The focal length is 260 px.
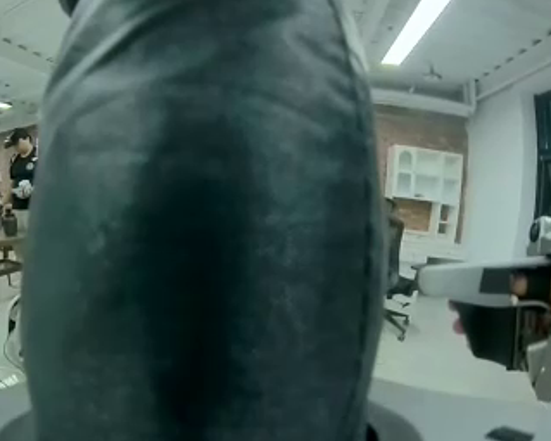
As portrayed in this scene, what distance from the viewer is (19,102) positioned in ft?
10.33

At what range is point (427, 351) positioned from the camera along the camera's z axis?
205.3 centimetres

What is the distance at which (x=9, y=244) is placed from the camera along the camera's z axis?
1451 mm

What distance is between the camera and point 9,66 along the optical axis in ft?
6.81

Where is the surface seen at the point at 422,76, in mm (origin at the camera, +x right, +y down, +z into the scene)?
(2098, -1947, 3336)

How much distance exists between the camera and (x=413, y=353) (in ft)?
6.62

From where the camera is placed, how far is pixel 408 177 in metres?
3.66

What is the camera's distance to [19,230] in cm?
173.2

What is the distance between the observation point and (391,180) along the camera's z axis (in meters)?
3.67

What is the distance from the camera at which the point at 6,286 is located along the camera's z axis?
174.8cm
